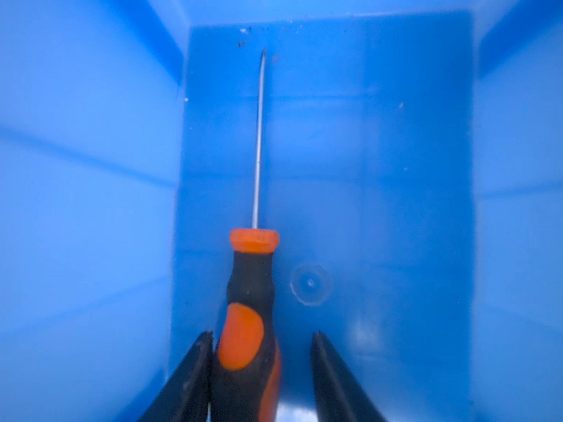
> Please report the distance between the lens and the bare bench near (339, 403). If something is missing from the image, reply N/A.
N/A
> Is the screwdriver near (251, 292) more than 150 mm from where the picture was taken? If something is missing from the image, reply N/A.
No.
> Guess how far the spot at (256, 291) is from the lens.
85 mm.
> distance from the spot at (335, 370) to the spot at (512, 330)?
63 mm.
